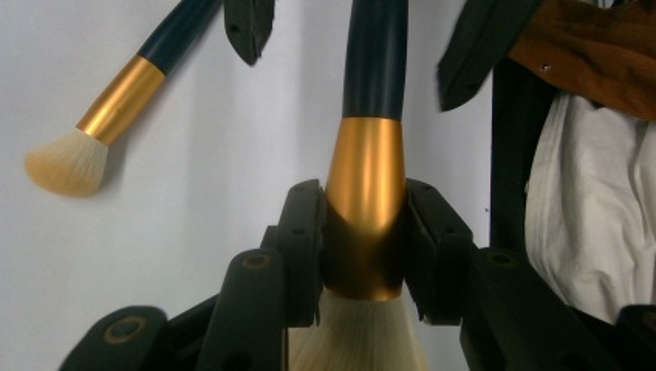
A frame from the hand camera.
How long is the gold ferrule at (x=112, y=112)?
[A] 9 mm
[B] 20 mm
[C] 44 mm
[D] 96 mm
[C] 44 mm
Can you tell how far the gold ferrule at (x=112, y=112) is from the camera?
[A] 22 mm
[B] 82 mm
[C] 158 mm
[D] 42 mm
[C] 158 mm
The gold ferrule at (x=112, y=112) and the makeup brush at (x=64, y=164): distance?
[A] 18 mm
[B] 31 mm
[B] 31 mm
